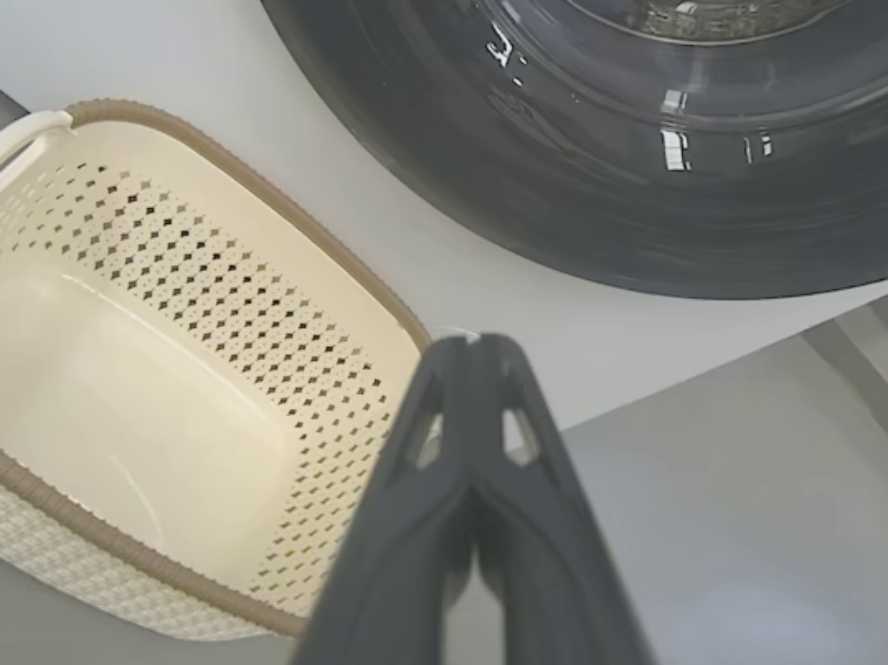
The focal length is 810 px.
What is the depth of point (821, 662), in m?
0.987
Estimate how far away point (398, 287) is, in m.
0.564
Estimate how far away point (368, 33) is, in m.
0.397
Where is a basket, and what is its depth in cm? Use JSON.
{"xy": [139, 372], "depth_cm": 52.5}
